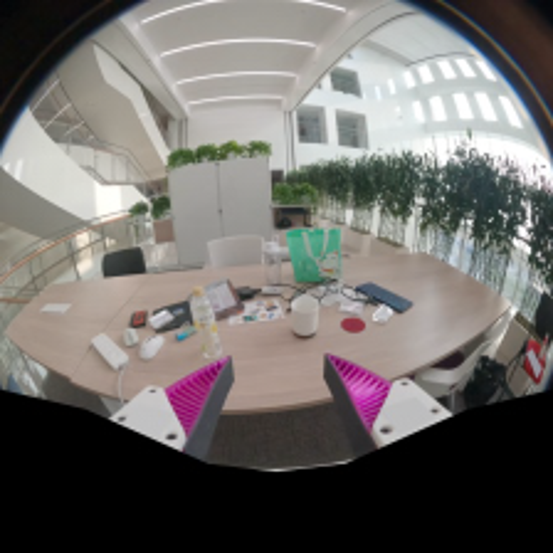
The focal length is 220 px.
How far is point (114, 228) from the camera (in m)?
3.799
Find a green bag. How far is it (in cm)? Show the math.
Pixel: (314, 255)
Endpoints: (290, 256), (340, 253)
Size in pixels = sqrt((340 - 290)^2 + (256 - 253)^2) = 50 px
Real size: about 24.1 cm
Depth = focal length * real size / size in pixels = 220 * 24.1 / 50 = 106.0 cm
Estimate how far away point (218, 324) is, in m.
0.773
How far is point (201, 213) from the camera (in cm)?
310.5
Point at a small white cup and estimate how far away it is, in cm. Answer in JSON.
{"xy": [307, 314], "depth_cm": 64.4}
